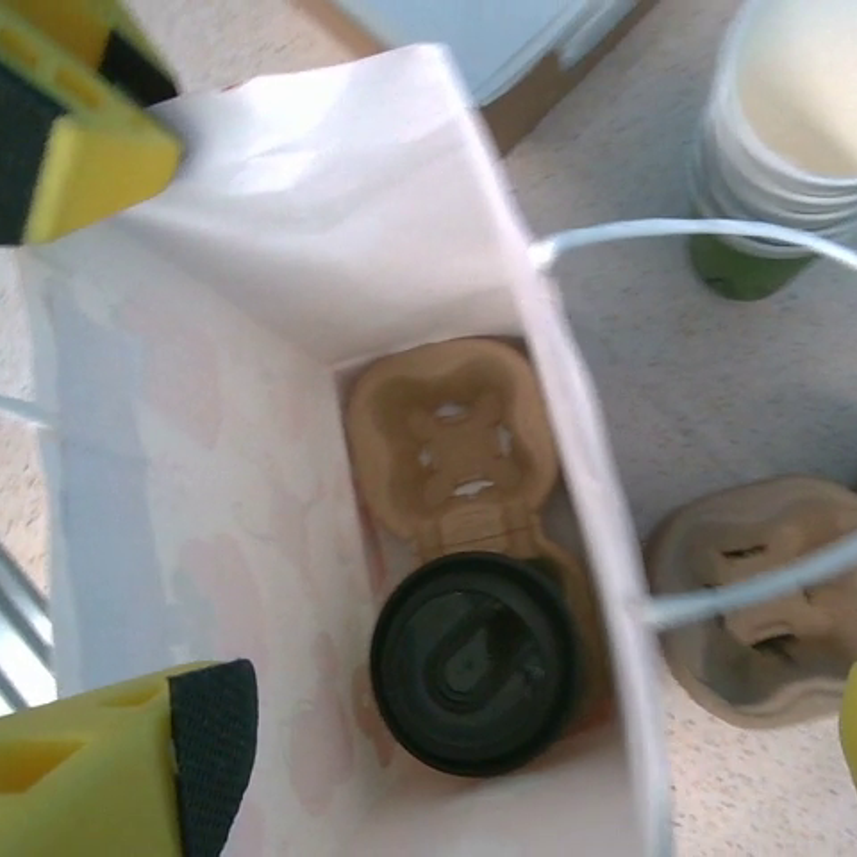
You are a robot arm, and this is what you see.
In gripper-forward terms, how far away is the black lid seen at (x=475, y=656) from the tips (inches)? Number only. 5.6
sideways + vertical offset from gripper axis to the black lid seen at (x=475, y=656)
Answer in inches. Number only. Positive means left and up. (0.9, -5.1)
